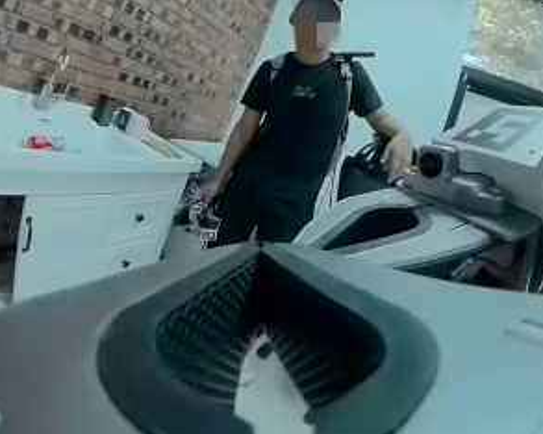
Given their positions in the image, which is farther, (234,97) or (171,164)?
(234,97)

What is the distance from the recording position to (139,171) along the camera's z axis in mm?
861

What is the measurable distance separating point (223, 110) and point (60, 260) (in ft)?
4.701

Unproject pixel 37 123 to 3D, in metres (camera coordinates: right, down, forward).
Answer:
(-0.822, -0.262, 0.775)

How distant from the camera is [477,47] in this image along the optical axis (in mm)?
1336

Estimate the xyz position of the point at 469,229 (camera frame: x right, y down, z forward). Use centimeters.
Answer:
(10.2, 1.2, 13.6)

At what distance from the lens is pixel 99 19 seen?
81.3 centimetres

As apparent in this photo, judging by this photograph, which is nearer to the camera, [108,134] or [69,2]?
[69,2]

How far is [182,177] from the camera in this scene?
1.117 m

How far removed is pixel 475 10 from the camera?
1170 mm

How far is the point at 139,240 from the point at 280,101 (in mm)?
787

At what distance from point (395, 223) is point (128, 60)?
4.351 feet

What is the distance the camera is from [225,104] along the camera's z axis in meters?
1.840

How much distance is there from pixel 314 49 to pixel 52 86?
0.998 metres

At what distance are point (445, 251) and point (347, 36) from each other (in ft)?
6.071

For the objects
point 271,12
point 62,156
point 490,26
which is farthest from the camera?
point 271,12

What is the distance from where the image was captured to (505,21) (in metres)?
1.200

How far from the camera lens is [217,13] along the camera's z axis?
1.298 m

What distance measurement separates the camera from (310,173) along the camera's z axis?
107.7 cm

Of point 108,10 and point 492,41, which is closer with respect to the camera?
point 108,10

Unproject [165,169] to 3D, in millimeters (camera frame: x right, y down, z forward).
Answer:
(-378, -154, 967)

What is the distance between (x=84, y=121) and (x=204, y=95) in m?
0.835

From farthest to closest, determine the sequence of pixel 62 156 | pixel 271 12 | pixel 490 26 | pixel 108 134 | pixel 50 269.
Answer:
pixel 271 12, pixel 490 26, pixel 108 134, pixel 50 269, pixel 62 156
